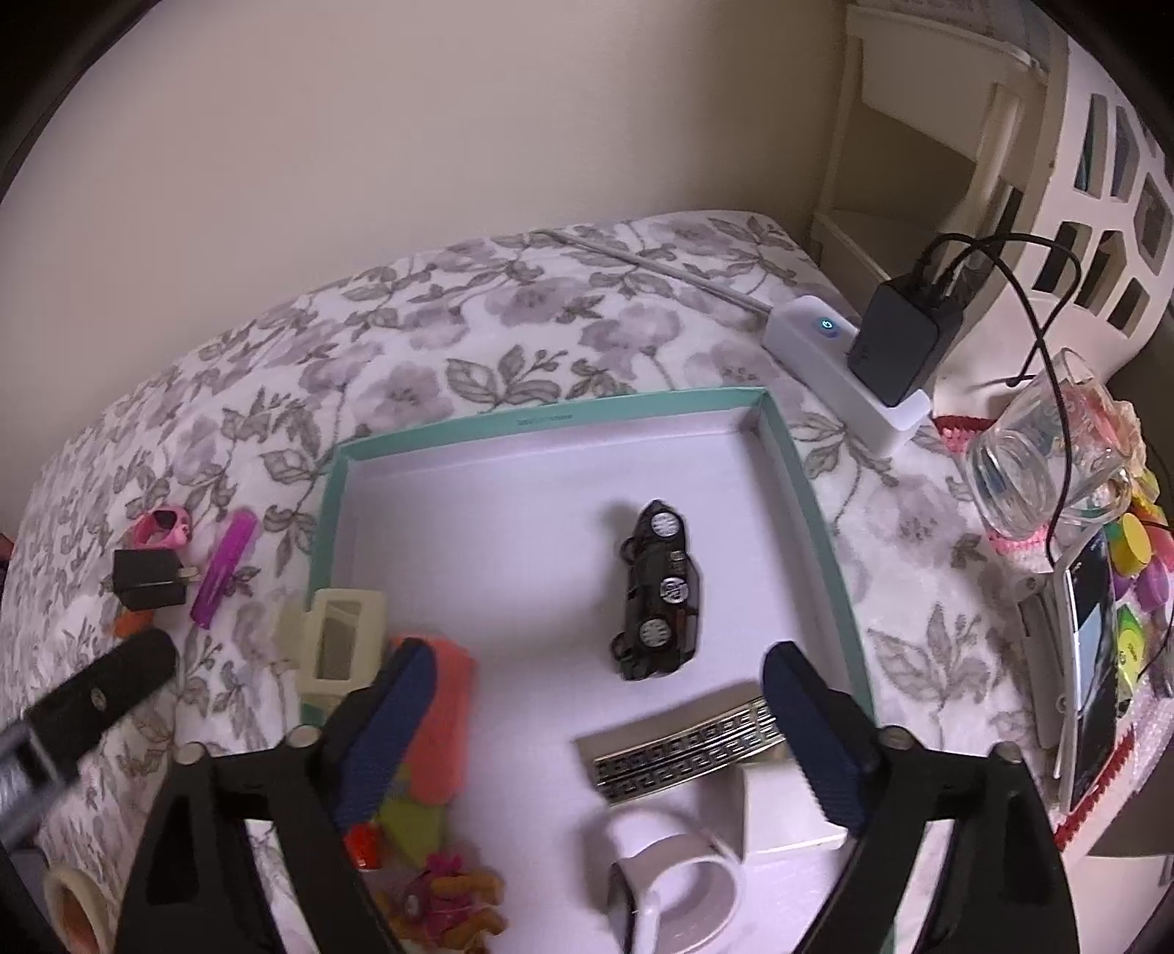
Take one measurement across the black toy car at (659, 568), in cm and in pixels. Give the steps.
Real span ≈ 6.6 cm
Opposite edges: (651, 674), (665, 504)
Apparent span = √((665 − 651)² + (674 − 504)²) = 171 px
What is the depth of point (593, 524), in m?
0.21
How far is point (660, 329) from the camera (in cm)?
27.9
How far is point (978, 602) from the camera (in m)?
0.18
